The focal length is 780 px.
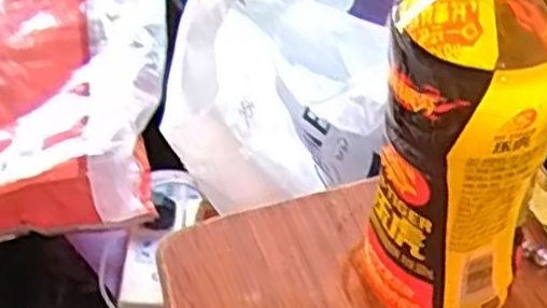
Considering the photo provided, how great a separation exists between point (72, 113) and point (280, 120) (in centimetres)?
28.5

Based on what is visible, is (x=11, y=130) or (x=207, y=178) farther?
(x=11, y=130)

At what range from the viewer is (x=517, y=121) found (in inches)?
10.43

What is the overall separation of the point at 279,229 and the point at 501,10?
159 millimetres

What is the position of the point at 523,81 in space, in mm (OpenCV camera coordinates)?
(83, -24, 254)

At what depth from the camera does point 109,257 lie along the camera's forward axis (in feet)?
2.548

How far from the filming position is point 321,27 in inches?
26.55

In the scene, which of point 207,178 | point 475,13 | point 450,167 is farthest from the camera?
point 207,178

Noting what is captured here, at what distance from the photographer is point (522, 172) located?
29.1 cm

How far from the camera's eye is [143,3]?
86.3cm

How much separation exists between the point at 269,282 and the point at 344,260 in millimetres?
39

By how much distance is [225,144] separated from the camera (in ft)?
1.564

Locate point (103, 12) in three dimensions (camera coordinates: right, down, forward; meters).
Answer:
(-0.175, -0.147, 0.817)

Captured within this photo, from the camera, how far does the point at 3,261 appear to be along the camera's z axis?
2.820ft

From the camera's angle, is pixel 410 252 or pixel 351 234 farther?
pixel 351 234

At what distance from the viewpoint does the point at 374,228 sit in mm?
353

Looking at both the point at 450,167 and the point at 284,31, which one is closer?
the point at 450,167

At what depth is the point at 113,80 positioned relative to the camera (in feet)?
2.454

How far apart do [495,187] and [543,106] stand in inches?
1.62

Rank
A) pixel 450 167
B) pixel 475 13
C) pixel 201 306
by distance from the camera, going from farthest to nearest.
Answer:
1. pixel 201 306
2. pixel 475 13
3. pixel 450 167

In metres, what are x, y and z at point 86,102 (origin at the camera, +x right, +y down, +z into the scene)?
(-0.175, -0.048, 0.748)

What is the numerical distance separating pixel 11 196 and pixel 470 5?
499 mm
